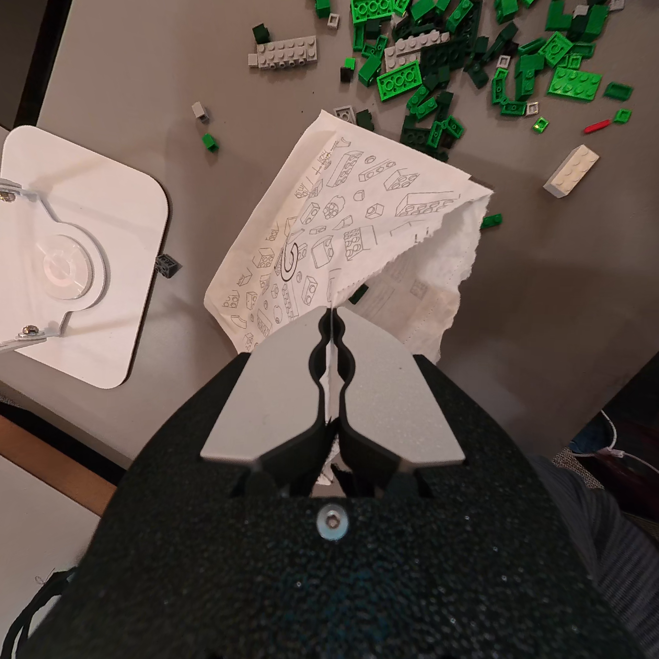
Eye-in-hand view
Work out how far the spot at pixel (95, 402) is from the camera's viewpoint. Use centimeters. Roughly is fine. Roughly 31 centimeters.
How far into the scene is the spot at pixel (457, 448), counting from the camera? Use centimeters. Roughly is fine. That's 7 centimeters.
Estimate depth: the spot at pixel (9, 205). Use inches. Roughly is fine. Its depth is about 11 inches.
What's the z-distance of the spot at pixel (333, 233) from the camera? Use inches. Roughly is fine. Depth: 6 inches.
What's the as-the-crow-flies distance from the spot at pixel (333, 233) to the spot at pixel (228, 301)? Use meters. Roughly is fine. About 0.15 meters, straight-line.
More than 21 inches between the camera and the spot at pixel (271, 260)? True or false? false
